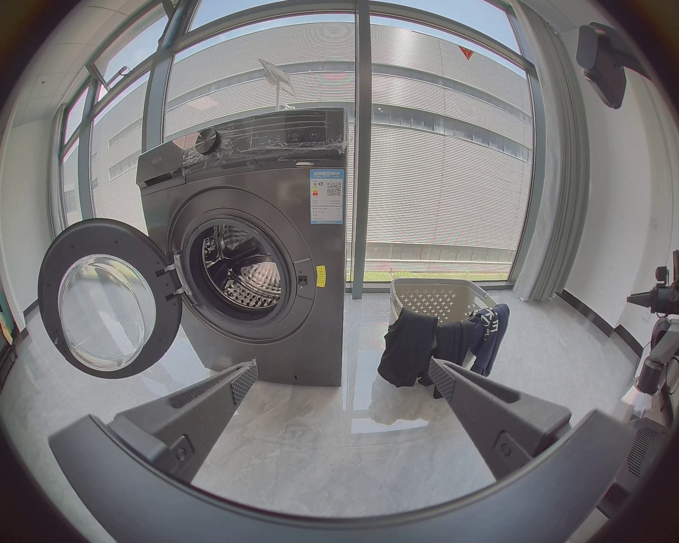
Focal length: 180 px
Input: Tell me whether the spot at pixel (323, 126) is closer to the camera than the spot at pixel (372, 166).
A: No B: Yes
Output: B
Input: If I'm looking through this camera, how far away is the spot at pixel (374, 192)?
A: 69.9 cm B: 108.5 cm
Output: B
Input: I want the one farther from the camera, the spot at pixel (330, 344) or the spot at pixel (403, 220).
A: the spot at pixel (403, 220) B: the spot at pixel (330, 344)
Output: A
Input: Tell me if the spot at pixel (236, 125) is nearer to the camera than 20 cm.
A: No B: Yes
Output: A
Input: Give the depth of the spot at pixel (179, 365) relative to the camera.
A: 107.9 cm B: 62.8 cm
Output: B
